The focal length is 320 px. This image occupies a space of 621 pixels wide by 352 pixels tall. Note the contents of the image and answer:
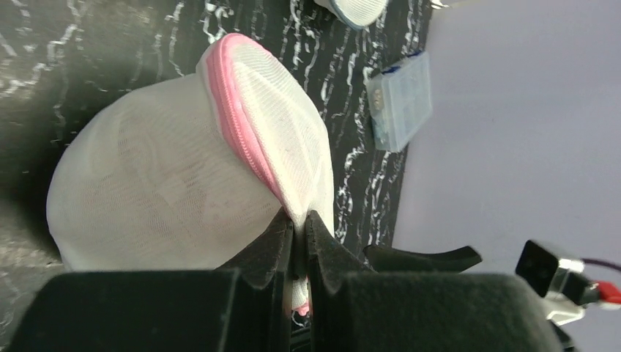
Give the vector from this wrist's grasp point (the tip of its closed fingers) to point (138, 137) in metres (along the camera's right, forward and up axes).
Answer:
(-0.079, 0.004, 0.038)

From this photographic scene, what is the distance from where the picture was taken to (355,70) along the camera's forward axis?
0.51m

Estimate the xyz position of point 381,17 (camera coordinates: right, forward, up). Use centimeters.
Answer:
(13.5, 55.7, 28.6)

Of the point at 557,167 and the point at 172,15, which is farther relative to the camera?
the point at 557,167

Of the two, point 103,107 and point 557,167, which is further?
point 557,167

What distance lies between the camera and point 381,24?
56.0cm

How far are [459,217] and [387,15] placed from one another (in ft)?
1.43

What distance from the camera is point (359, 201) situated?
22.16 inches

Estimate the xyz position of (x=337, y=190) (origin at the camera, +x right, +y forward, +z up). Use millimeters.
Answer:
(51, 499, -18)

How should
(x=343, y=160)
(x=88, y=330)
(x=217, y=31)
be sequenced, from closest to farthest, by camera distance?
1. (x=88, y=330)
2. (x=217, y=31)
3. (x=343, y=160)

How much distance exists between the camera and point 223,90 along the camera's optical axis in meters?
0.12

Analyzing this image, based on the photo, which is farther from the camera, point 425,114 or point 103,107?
point 425,114

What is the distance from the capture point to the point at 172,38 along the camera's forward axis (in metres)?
0.27

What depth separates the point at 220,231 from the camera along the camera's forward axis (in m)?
0.15

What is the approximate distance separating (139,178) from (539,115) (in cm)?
73.5

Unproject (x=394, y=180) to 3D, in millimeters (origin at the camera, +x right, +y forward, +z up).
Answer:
(191, 674, -2)

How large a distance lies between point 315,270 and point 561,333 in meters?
0.25

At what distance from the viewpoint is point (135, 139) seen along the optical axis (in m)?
0.15

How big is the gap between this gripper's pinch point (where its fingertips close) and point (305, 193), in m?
0.03

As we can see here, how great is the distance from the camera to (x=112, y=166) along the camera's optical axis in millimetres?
156

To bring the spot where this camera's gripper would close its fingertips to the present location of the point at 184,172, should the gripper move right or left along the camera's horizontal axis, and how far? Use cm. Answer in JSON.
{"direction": "left", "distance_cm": 5.4}

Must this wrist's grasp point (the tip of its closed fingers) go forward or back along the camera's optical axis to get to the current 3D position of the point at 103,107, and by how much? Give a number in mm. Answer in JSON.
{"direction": "forward", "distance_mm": 84}

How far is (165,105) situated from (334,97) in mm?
344

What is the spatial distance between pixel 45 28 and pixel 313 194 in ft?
0.70

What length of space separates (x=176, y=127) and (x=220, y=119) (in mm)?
42

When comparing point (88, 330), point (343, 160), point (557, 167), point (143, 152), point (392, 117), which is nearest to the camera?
point (88, 330)

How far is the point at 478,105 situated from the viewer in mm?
698
